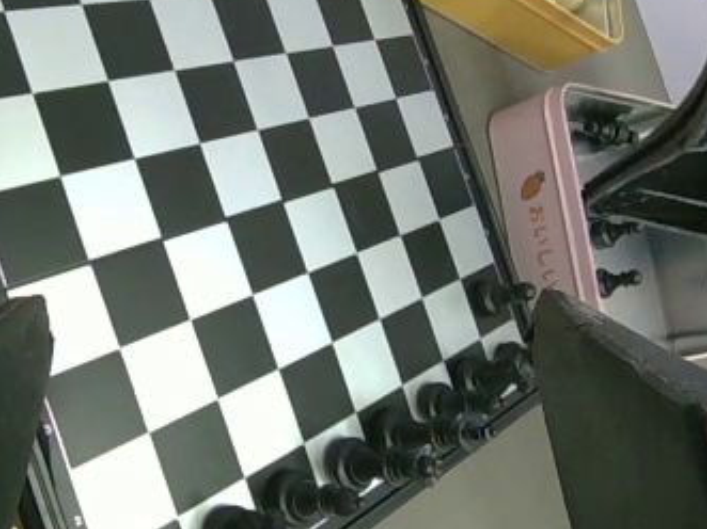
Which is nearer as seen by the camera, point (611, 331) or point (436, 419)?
point (611, 331)

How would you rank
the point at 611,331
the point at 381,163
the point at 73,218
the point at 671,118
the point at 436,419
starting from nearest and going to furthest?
the point at 611,331
the point at 73,218
the point at 436,419
the point at 381,163
the point at 671,118

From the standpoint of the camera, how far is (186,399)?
13.53 inches

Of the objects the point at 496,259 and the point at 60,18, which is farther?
the point at 496,259

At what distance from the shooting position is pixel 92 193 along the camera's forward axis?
0.331 metres

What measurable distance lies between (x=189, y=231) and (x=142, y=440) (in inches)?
3.55

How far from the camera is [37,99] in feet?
1.057

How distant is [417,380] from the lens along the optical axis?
438 millimetres

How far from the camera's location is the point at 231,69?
1.287 ft

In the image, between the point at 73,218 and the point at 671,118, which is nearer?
the point at 73,218

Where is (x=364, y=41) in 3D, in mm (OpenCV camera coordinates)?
(6, -125, 462)

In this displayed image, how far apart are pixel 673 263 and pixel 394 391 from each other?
331mm

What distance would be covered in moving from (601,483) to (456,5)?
46.2 centimetres

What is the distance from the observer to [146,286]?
0.340 m

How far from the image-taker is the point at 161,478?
0.330 m

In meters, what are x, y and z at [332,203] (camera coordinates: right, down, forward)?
(-0.011, -0.031, 0.420)

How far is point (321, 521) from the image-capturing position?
1.249ft

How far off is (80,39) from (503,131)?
11.78 inches

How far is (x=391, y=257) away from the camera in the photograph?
0.443 meters

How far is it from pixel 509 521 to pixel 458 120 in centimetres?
23.6

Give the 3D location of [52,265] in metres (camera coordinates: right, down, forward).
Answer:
(-0.116, 0.000, 0.315)

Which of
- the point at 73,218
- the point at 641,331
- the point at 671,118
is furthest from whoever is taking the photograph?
the point at 641,331

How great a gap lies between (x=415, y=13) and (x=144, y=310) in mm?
265
